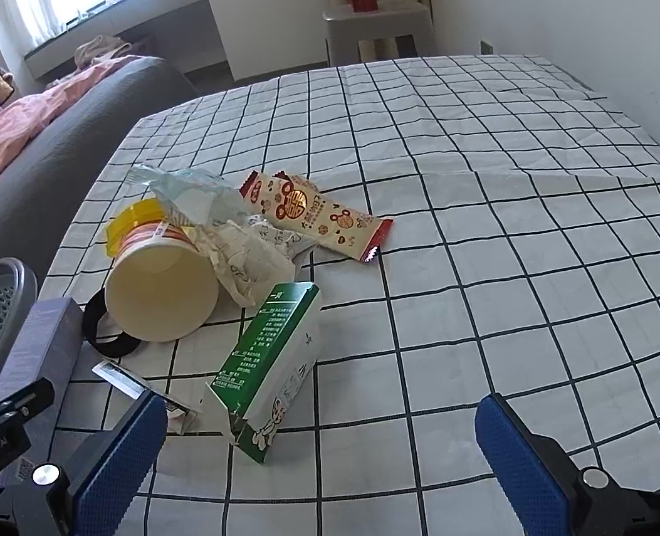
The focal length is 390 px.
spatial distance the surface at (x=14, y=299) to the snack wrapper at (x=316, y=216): 28.9 centimetres
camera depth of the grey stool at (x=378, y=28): 84.1 centimetres
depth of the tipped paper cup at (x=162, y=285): 22.0 centimetres
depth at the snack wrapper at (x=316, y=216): 26.9 centimetres
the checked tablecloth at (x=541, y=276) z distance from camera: 22.4 centimetres
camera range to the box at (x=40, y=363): 19.3 centimetres
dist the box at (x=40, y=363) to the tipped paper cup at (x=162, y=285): 10.4 centimetres
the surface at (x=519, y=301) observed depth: 21.4 centimetres
